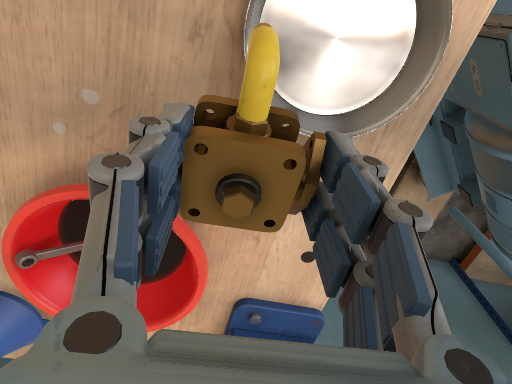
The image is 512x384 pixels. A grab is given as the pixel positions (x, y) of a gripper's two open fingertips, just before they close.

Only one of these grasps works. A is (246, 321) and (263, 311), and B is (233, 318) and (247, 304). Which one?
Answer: A

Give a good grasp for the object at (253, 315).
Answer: [[240, 317], [269, 315]]

